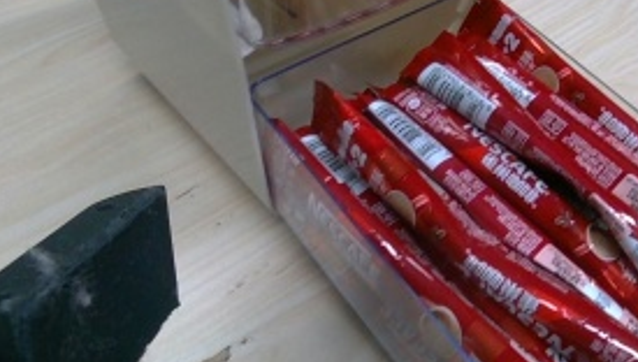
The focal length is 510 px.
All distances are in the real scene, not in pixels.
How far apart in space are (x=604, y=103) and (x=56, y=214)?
24.6 cm

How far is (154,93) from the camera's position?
300 millimetres

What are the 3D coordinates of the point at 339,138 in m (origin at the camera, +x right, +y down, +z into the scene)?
(0.008, -0.015, 0.176)

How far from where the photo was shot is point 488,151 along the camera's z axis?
0.178 metres

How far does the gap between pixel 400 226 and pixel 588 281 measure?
0.204 ft

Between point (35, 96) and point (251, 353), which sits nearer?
point (251, 353)

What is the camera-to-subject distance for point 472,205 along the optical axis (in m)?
0.164

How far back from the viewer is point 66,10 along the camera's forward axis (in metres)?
0.354

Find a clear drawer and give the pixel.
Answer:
(367,251)

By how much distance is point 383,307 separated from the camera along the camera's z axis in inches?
6.73

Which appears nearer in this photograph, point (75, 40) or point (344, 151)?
point (344, 151)

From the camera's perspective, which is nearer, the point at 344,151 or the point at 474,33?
the point at 344,151

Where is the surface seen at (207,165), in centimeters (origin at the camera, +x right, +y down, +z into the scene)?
(-5.6, -0.8, 26.5)

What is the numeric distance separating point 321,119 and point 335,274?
0.194ft

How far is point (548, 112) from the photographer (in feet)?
0.598

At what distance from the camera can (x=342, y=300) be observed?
21.6cm

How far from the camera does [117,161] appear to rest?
0.269 metres

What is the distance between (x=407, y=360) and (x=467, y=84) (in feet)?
0.336
